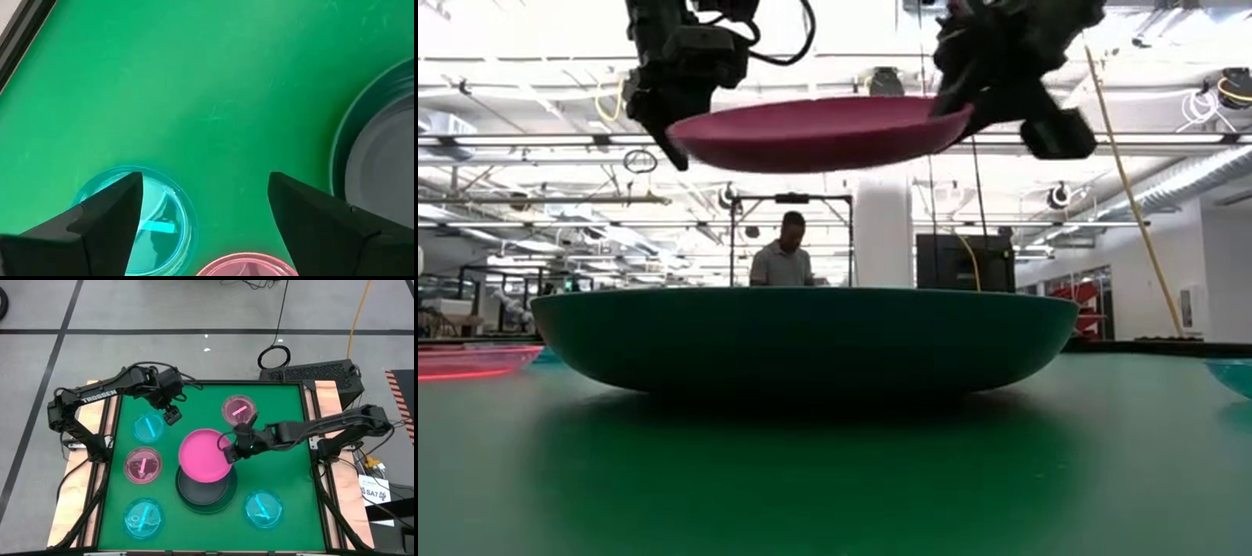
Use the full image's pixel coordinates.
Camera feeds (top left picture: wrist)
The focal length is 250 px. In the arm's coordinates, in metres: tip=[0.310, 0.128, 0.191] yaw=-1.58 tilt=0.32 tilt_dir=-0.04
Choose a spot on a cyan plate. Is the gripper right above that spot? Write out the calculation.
Cyan plate: pixel (146, 231)
Where the gripper would land: (190, 155)
Gap right in the picture: about -0.055 m
Gap up in the picture: about -0.097 m
Picture right, in the arm's axes = (cos(yaw), sin(yaw)) = (cos(-1.58), sin(-1.58)) = (-0.009, -1.000)
Picture up, in the arm's axes = (-sin(yaw), cos(yaw)) = (1.000, -0.009)
Move = gap right * picture right + gap up * picture up = -0.055 * (-0.009, -1.000) + (-0.097) * (1.000, -0.009) = (-0.097, 0.056) m
New position = tip + move = (0.310, 0.128) + (-0.097, 0.056) = (0.213, 0.184) m
Distance to move = sqrt((-0.097)^2 + 0.056^2) = 0.112 m
Lined up (within 0.02 m)? 0.112 >= 0.02, so no
